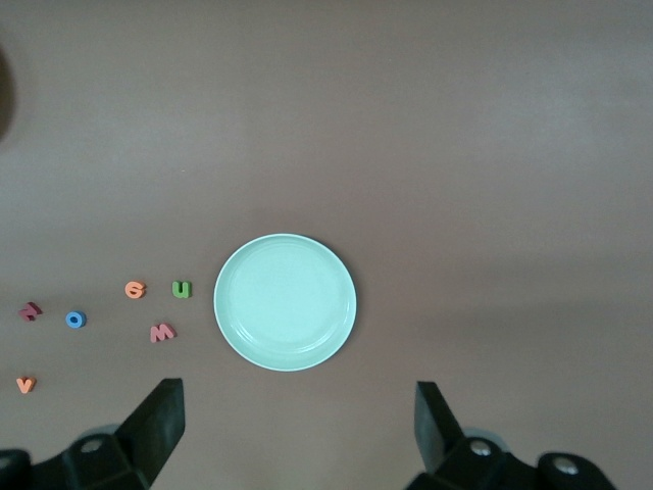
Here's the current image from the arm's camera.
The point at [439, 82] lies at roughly 20 inches from the camera.
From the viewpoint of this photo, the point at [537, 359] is 22 inches away.
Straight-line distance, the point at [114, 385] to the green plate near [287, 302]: 12 inches.
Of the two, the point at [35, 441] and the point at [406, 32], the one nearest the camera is the point at [406, 32].
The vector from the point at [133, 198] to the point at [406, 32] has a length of 17 inches.
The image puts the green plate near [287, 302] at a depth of 22 inches.
